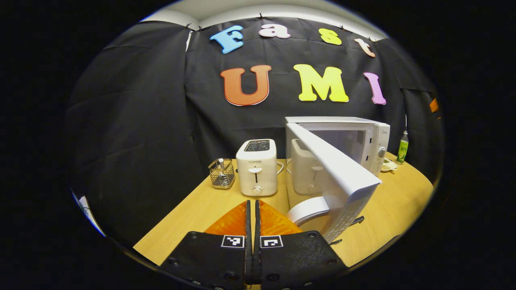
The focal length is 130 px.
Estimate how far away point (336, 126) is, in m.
0.325
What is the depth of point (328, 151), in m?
0.137
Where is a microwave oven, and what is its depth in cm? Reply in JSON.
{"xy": [333, 187], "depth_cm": 9.5}
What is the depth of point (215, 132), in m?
0.730
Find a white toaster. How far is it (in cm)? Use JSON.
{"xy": [256, 165], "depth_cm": 34.1}
